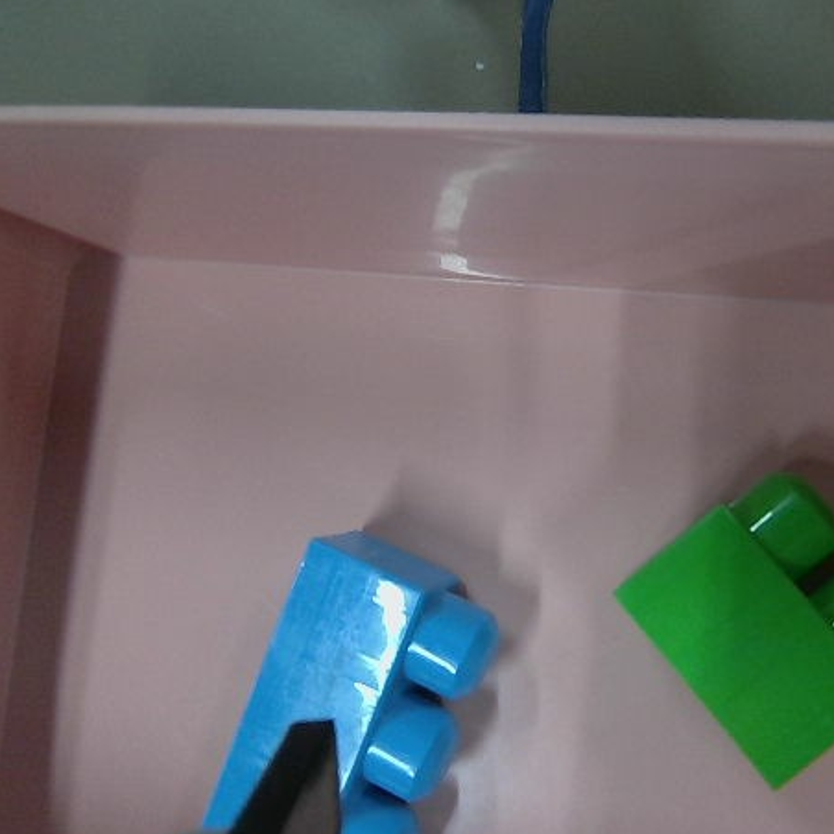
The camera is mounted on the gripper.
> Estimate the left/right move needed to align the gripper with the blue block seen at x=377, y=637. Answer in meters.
The side-to-side move that centers the gripper on the blue block seen at x=377, y=637 is 0.055 meters to the left.
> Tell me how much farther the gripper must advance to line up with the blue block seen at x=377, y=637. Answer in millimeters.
Moving straight along its axis, the tool tip reaches the level of the blue block seen at x=377, y=637 after 76 millimeters.
